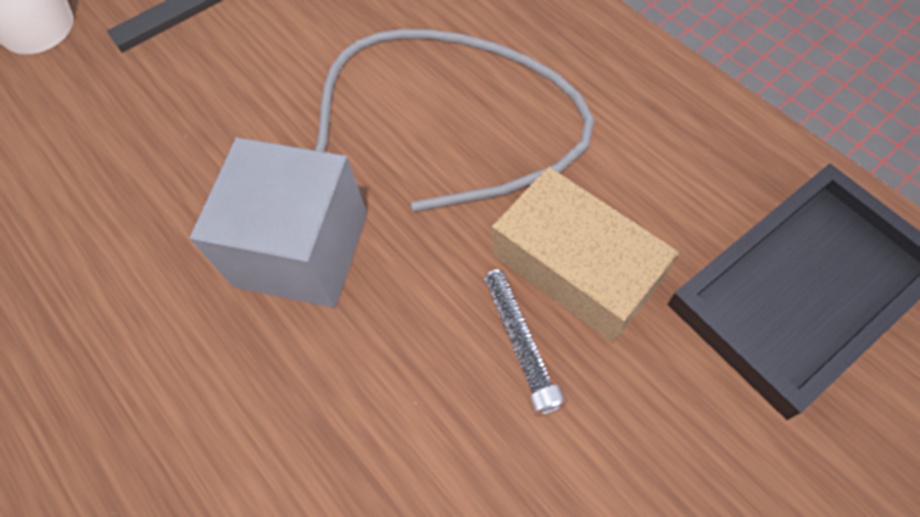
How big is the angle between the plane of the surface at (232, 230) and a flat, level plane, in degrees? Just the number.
0
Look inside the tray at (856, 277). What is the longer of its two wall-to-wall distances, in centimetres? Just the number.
9.2
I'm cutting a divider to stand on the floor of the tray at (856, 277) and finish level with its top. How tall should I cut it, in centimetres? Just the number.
0.8
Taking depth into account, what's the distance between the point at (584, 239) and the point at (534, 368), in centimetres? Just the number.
6.0
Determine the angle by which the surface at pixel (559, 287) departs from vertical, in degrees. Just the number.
0
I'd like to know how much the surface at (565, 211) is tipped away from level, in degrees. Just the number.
0
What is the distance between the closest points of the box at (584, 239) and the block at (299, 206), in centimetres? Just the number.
6.6
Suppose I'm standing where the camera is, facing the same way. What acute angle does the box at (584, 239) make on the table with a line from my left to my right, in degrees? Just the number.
41
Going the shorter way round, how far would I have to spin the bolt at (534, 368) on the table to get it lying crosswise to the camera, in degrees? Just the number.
70
